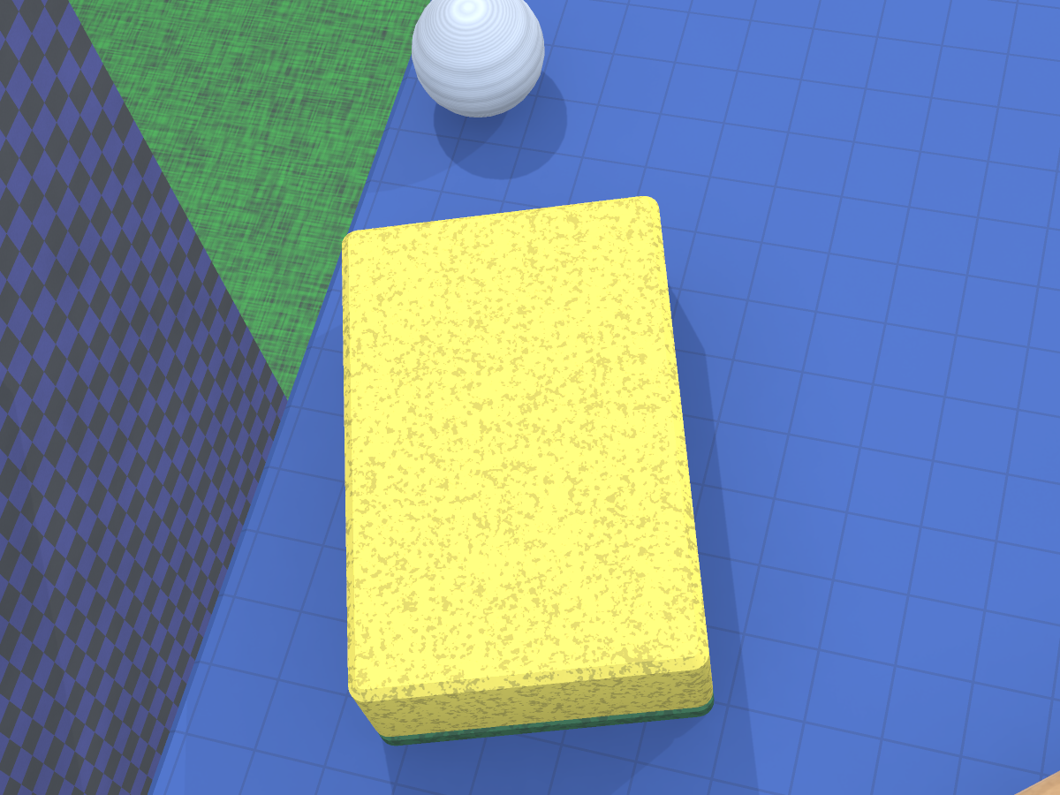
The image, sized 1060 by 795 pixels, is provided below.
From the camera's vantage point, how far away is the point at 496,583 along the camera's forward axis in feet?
1.18

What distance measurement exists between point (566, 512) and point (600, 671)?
3.4 centimetres

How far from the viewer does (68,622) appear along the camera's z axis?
0.83 m

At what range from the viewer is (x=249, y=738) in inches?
15.23

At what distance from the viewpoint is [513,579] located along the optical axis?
0.36 m

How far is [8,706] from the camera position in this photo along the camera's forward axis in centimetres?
78.4

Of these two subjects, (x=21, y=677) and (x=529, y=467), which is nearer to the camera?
(x=529, y=467)

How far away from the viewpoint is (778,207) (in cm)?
43.1

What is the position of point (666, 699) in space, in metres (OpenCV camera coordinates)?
(0.028, 0.062, 0.363)

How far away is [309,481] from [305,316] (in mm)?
752

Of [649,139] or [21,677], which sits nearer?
[649,139]

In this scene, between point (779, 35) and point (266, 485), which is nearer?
point (266, 485)

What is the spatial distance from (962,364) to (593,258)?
0.294 feet

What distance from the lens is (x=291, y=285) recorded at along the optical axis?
3.833 feet

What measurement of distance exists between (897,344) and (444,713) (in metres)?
0.14

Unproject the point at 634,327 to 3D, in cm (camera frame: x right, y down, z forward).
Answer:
(2.3, -1.5, 38.1)

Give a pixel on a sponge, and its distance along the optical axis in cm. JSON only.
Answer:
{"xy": [518, 477], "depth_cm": 36.8}

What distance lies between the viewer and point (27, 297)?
73.7cm
